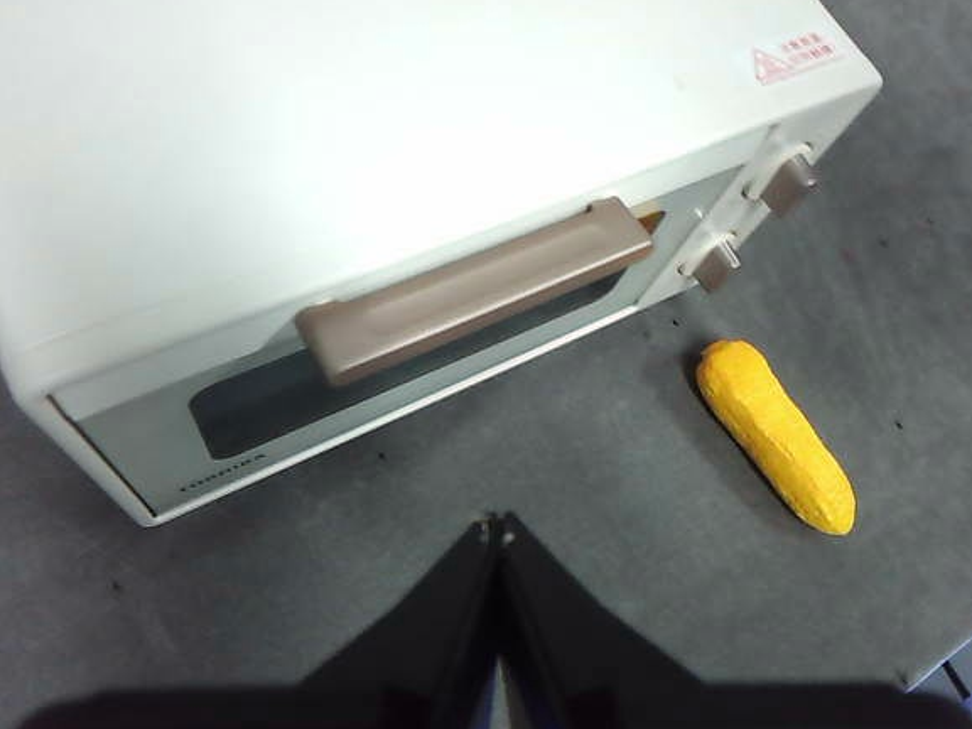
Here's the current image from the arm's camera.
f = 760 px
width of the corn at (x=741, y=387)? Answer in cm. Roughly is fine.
Around 4 cm

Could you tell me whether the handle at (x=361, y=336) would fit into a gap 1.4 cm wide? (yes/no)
No

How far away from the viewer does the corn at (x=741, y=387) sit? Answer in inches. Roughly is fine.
Around 18 in

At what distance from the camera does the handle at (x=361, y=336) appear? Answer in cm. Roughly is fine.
Around 26 cm

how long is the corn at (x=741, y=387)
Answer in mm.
Around 137 mm

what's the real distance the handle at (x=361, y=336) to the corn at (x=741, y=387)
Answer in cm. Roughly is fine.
Around 29 cm

